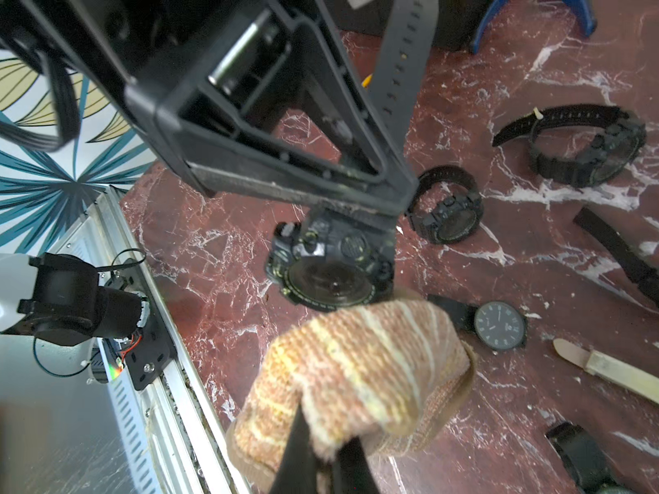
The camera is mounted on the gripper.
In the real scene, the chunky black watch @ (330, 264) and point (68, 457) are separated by 53 centimeters, point to point.
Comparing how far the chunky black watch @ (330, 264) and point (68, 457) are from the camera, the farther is point (68, 457).
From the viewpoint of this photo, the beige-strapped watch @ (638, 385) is 21 centimeters away.
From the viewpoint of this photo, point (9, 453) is 42 centimeters away.
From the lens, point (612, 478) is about 20 centimeters away.
